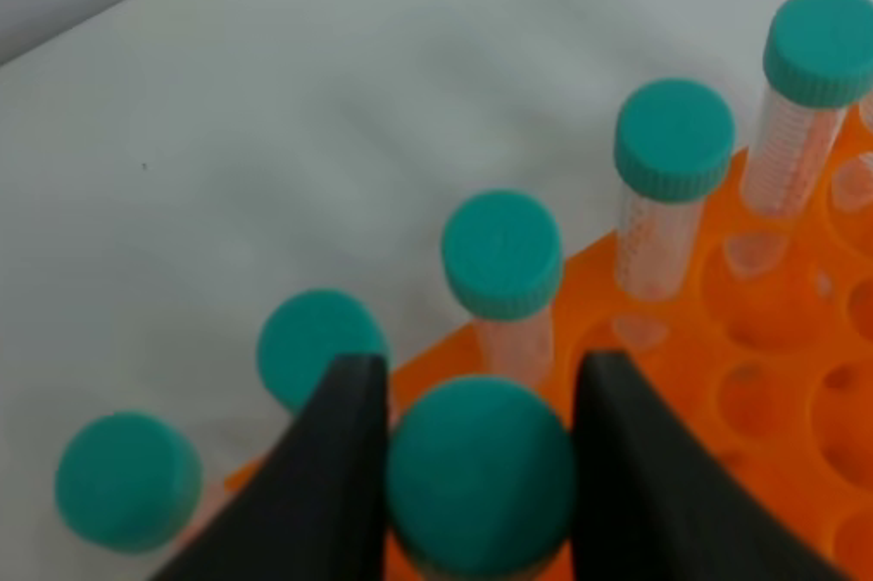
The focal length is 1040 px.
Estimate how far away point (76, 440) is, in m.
0.160
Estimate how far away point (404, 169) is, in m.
0.318
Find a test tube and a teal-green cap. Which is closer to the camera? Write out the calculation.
Test tube: at (501, 240), depth ≈ 16.8 cm
Teal-green cap: at (482, 461), depth ≈ 10.7 cm
Compare the depths: 10.7 < 16.8
Answer: teal-green cap
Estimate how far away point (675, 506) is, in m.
0.088
